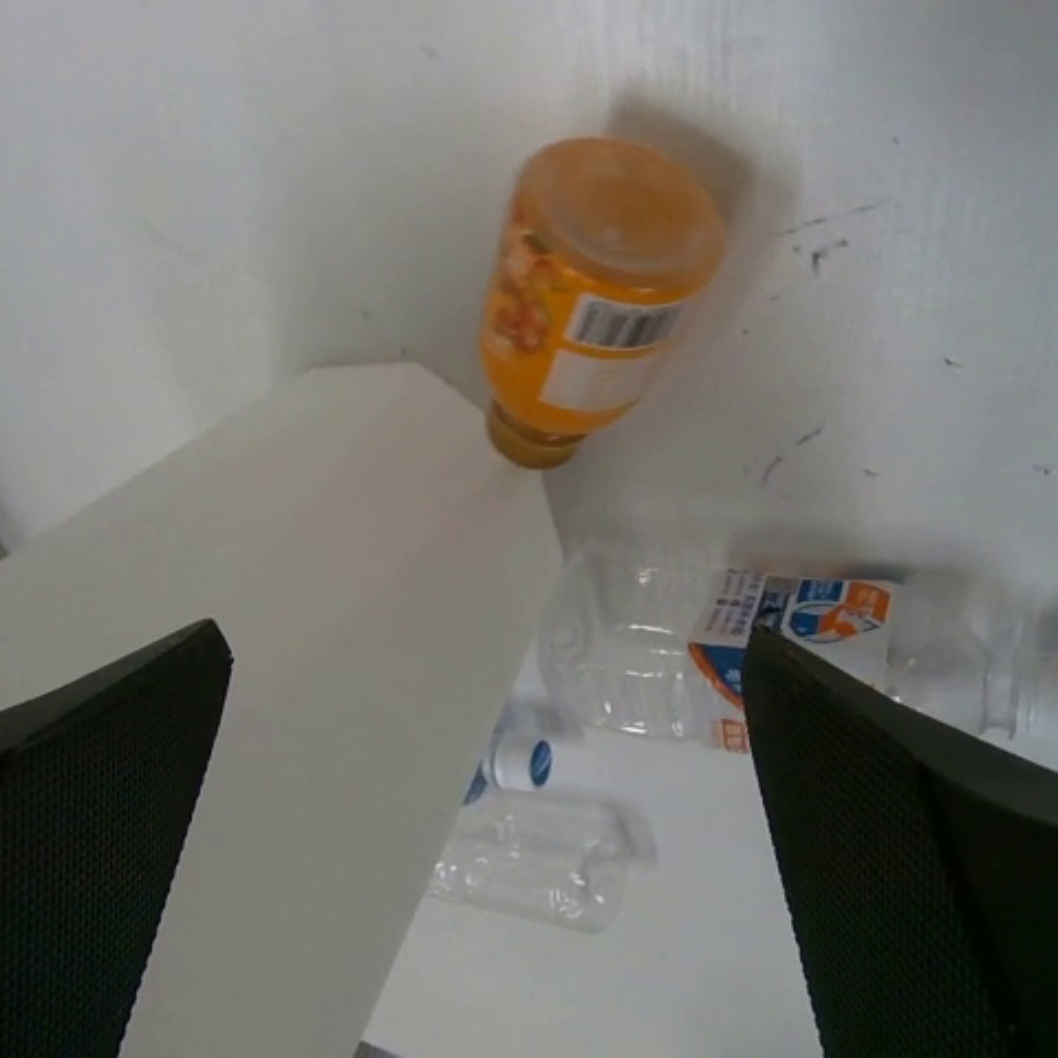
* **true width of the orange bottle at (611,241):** 5.6 cm.
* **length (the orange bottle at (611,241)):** 11.6 cm.
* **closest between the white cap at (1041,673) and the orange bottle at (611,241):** The orange bottle.
